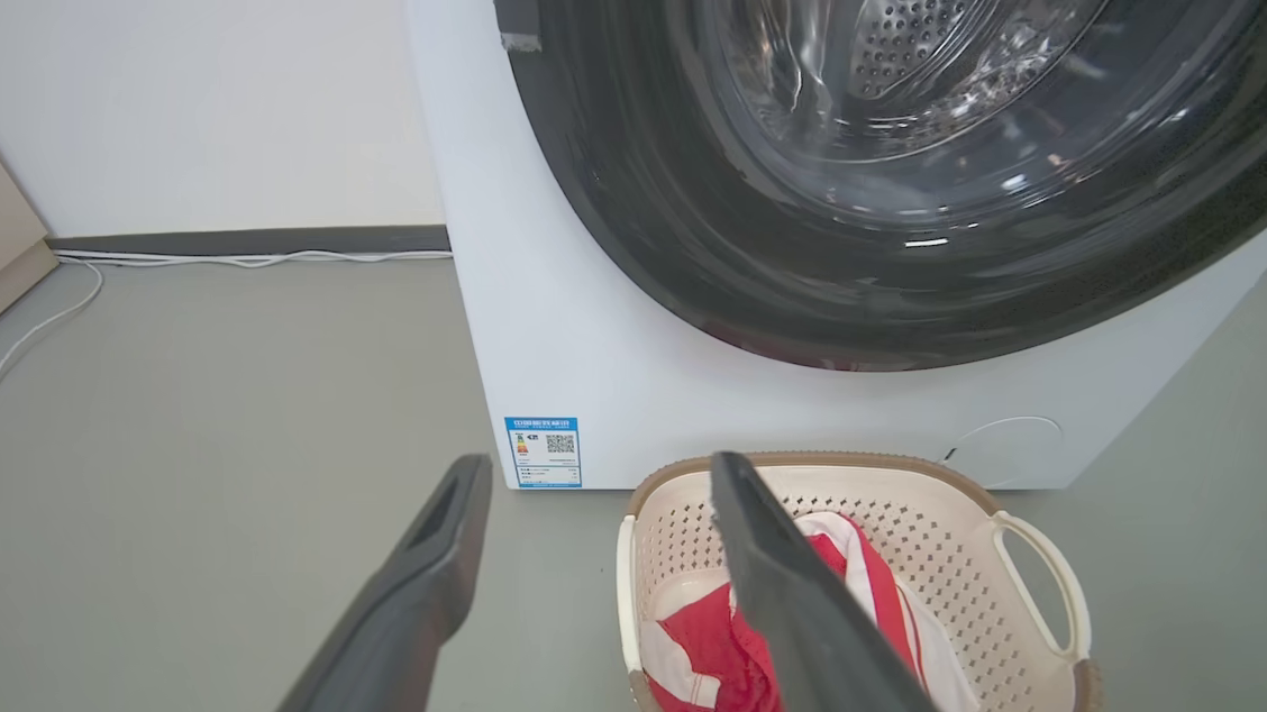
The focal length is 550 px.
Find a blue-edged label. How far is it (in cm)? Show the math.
Position in the image: (545, 441)
Edges: (511, 452), (579, 452)
Size in pixels = 579 − 511 = 68 px
True size ≈ 6.3 cm
Distance = focal length × true size ÷ size in pixels = 550 × 6.3 ÷ 68 = 51.0 cm
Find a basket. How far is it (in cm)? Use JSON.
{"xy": [929, 514], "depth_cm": 44.3}
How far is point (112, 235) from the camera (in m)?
0.819
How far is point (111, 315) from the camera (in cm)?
81.4
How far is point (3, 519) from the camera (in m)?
0.563
